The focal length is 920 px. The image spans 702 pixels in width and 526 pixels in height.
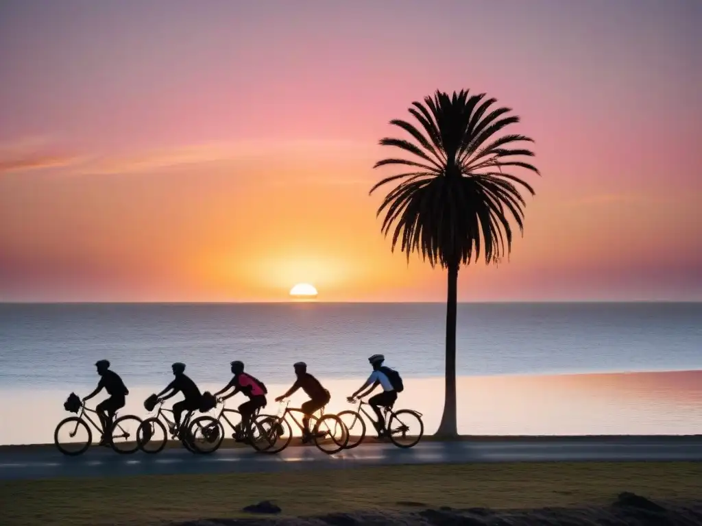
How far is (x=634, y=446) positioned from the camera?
76.6 ft

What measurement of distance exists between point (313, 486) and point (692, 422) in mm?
31143

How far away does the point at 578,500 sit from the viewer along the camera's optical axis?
16.1 meters

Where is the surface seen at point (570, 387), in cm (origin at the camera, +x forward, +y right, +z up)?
(6744, 1612, -915)

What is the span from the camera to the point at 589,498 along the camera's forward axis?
16312mm

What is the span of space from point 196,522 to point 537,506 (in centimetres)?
571

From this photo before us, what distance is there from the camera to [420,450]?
22.4 m

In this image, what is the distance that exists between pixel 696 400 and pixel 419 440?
114ft

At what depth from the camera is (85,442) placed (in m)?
21.0

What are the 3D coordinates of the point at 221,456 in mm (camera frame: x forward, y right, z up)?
(20828, -2952, -4401)

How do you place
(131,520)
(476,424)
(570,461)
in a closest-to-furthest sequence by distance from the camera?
(131,520), (570,461), (476,424)

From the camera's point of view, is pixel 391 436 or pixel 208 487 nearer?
pixel 208 487

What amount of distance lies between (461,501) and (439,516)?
1519 mm

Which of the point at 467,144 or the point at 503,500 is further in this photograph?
the point at 467,144

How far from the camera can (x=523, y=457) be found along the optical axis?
2112cm

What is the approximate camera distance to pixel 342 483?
683 inches

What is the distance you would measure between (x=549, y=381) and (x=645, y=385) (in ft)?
29.2

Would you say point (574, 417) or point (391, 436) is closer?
point (391, 436)

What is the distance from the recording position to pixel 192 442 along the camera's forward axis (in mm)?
21078

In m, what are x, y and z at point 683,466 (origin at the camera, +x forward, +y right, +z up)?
(19.98, 7.26, -4.43)

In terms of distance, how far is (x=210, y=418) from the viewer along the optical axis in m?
21.3

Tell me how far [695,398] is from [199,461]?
4314cm

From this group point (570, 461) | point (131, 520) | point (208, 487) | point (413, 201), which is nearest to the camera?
point (131, 520)
